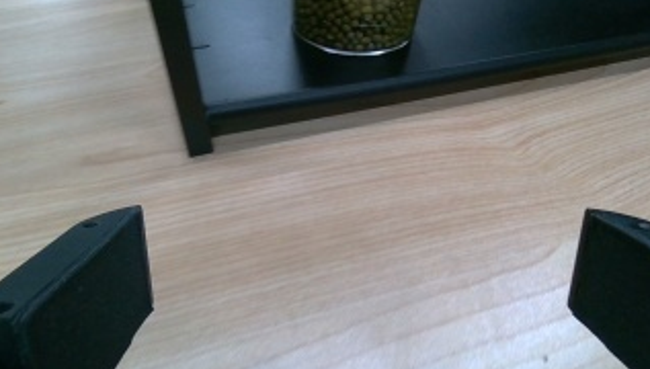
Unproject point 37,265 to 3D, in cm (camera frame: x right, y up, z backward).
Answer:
(-4.4, -1.2, -6.6)

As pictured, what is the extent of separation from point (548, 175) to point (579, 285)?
91mm

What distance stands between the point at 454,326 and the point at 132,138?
0.14 metres

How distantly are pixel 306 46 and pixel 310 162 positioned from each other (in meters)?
0.07

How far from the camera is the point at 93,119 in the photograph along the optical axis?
0.19 meters

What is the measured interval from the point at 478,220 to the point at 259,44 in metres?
0.13

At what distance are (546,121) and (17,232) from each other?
0.21m

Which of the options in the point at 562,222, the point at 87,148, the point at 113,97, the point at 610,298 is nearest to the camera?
the point at 610,298

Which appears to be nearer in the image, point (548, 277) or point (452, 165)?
point (548, 277)

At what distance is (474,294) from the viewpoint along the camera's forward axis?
13.6 centimetres

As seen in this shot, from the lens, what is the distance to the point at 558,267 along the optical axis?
0.471 feet

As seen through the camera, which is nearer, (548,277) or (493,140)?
(548,277)

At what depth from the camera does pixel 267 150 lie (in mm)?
180

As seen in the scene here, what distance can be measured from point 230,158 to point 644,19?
9.51 inches

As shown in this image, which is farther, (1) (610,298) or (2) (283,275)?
(2) (283,275)

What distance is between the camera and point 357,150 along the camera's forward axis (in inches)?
7.12

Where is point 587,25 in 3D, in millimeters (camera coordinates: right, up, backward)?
(142, 86, -244)

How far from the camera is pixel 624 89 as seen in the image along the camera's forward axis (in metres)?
0.22

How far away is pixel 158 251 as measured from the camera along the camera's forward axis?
0.473 feet

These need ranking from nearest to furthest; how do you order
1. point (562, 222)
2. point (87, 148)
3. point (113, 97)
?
point (562, 222), point (87, 148), point (113, 97)

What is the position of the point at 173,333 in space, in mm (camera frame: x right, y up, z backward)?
(-43, -42, -124)

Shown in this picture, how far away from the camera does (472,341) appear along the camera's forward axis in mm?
125

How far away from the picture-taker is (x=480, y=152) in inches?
7.17
